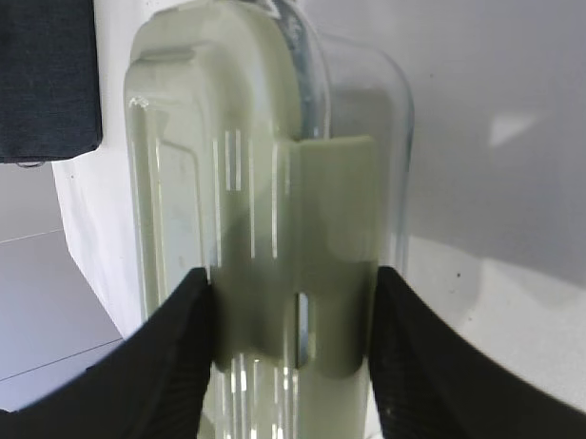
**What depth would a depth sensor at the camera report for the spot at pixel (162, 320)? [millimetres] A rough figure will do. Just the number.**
93

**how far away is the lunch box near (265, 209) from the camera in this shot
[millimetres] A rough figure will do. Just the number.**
95

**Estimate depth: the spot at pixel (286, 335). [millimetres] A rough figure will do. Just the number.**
98

